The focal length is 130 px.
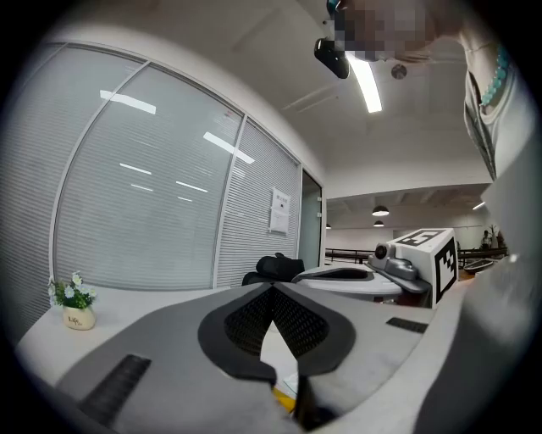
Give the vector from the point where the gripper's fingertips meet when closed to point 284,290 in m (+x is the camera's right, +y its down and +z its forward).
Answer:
(0.002, 0.005, -0.015)

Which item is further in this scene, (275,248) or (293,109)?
(293,109)

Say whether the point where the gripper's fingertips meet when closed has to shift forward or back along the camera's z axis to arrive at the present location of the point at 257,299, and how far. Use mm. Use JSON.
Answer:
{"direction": "back", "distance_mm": 26}

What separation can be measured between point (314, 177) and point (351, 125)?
1476 mm

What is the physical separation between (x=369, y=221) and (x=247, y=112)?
569.9 centimetres

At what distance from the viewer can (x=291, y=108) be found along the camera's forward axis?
5.983ft

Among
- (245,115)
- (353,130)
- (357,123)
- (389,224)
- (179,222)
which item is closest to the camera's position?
(179,222)

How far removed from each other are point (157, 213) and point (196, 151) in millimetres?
542

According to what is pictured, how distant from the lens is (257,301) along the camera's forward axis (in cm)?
8.3

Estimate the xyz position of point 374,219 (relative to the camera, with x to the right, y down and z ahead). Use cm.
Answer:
(430.2, 6.2, 452.5)

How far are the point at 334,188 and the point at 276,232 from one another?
1973 mm

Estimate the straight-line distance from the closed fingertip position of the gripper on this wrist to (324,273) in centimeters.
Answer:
6.0

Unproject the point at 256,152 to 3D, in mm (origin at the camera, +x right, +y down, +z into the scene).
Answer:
(-176, -725, 1317)

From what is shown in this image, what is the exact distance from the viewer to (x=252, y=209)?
1.232 metres

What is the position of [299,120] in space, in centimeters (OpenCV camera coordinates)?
(53.1, -189.1, 211.7)

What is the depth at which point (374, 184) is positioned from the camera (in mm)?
2092

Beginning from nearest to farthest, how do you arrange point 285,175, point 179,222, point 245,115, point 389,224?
point 179,222 → point 245,115 → point 285,175 → point 389,224

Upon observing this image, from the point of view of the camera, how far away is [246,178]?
3.921 feet

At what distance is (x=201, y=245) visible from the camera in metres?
0.850

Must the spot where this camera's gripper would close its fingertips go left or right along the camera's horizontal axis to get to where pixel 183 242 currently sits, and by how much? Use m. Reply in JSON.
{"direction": "left", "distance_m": 0.607}

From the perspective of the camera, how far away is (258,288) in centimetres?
9.9

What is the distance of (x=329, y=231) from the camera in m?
5.733

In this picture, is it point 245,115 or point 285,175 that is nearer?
point 245,115

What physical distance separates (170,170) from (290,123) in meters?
2.079

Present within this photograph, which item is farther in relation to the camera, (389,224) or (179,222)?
(389,224)

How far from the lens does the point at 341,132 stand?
2.354 metres

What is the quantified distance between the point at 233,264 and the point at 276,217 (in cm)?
70.4
